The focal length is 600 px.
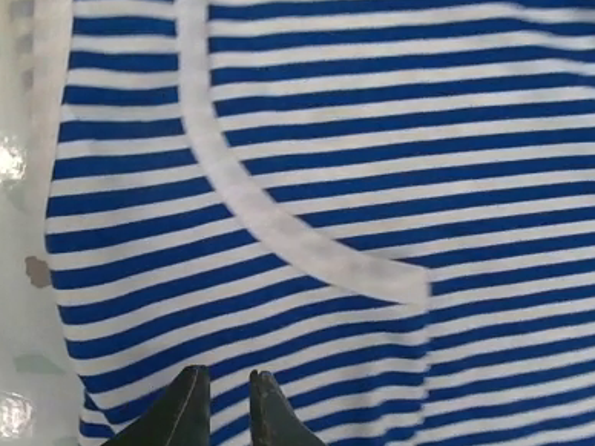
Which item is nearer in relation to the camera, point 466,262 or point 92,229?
point 92,229

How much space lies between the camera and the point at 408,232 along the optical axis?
208mm

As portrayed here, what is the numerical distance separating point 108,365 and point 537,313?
15.3 centimetres

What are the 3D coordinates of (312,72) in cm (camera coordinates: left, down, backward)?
(-0.4, -4.8, -19.9)

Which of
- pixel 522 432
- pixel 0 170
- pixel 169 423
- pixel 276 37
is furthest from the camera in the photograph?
pixel 522 432

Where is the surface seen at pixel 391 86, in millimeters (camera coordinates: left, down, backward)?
(-31, -45, -206)

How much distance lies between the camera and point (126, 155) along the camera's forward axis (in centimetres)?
18.3

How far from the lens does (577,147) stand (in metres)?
0.224

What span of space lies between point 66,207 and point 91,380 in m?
0.054

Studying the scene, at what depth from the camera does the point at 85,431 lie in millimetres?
180

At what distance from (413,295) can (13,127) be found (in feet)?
0.457

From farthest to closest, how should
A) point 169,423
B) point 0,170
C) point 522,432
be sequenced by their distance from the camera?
point 522,432
point 0,170
point 169,423

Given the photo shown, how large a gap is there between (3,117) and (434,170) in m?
0.139

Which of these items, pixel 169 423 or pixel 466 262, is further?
pixel 466 262

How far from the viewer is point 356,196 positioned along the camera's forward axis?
20.3 cm

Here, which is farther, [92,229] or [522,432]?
[522,432]

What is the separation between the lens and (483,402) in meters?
0.216

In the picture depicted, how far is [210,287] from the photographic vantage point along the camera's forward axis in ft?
0.624

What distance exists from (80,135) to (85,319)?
56mm

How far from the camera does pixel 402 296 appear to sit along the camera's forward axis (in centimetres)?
20.8

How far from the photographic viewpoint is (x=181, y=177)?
188mm

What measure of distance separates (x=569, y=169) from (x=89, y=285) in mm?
172

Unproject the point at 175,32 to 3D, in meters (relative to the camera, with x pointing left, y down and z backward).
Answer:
(0.038, -0.058, -0.187)
